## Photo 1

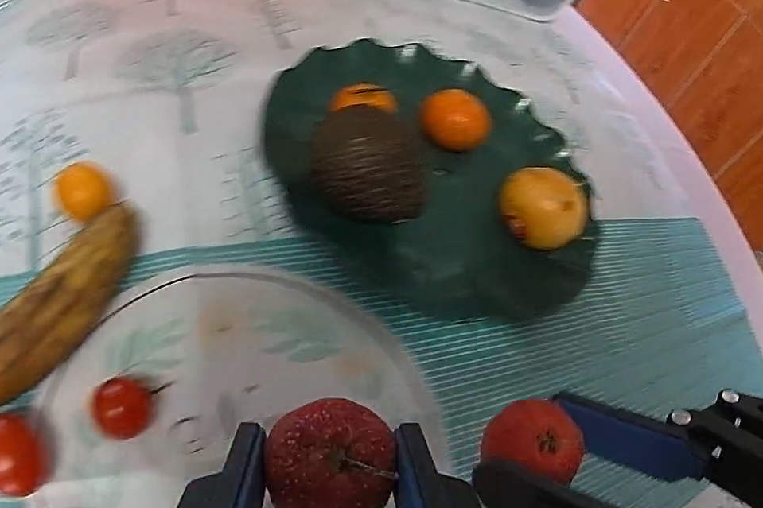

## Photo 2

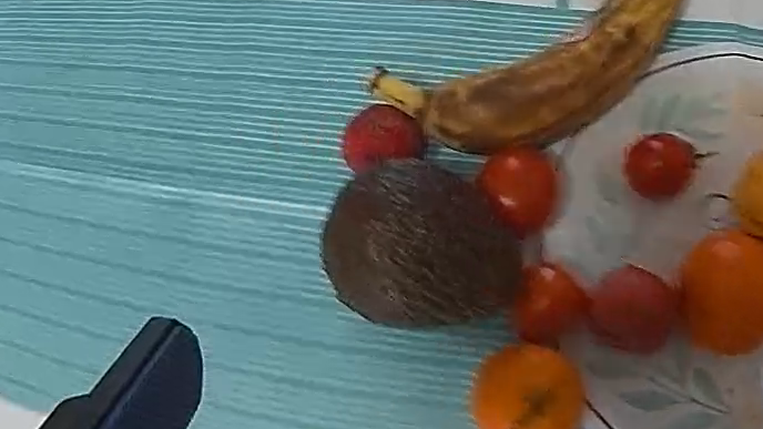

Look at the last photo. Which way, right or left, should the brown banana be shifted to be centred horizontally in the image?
left
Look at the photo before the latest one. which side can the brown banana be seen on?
left
